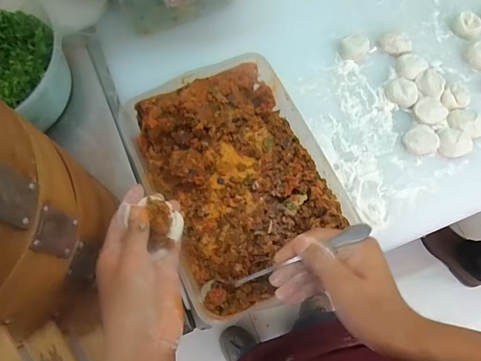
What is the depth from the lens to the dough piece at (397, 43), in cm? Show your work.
Opposite edges: (378, 43), (411, 43)
Actual size across the line of sight ≈ 5.0 cm
Size in the image = 411 - 378 = 33 px
Focal length ≈ 370 px
Distance from the camera = focal length * actual size / size in the image = 370 * 5.0 / 33 = 56.1 cm
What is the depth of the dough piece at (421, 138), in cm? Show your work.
Opposite edges: (402, 139), (439, 140)
Actual size across the line of sight ≈ 5.2 cm
Size in the image = sqrt((439 - 402)^2 + (140 - 139)^2) = 37 px
Distance from the camera = focal length * actual size / size in the image = 370 * 5.2 / 37 = 52.0 cm
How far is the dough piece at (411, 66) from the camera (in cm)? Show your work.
Opposite edges: (395, 66), (428, 66)
Actual size across the line of sight ≈ 5.0 cm
Size in the image = 428 - 395 = 33 px
Distance from the camera = focal length * actual size / size in the image = 370 * 5.0 / 33 = 56.1 cm
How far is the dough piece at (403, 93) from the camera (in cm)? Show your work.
Opposite edges: (384, 93), (418, 93)
Actual size across the line of sight ≈ 4.9 cm
Size in the image = 418 - 384 = 34 px
Distance from the camera = focal length * actual size / size in the image = 370 * 4.9 / 34 = 53.3 cm
